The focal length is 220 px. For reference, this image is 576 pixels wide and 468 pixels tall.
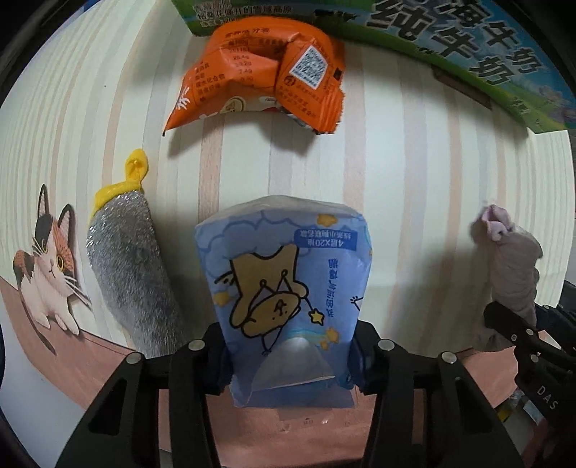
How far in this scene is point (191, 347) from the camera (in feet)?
0.25

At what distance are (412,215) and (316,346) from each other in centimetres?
13.2

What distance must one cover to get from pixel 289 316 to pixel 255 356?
0.081 ft

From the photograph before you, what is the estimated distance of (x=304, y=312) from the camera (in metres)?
0.09

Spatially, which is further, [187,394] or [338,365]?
[338,365]

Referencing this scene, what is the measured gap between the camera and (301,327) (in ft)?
0.29

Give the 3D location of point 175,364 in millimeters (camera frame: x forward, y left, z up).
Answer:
(66, 42, -44)

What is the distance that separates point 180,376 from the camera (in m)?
0.06

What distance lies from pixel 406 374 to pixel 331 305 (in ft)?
0.14

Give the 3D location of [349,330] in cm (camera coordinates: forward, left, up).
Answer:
(8.9, -2.7, -3.7)

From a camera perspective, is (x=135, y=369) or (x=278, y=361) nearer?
(x=135, y=369)

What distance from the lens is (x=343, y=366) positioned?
90mm

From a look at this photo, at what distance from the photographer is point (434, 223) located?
0.16 meters

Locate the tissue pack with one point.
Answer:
[288, 284]

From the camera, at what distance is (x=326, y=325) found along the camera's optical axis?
0.09 metres

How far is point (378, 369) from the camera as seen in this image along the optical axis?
7.2 cm

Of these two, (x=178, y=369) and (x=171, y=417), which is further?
(x=178, y=369)

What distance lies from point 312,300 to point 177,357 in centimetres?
5.9
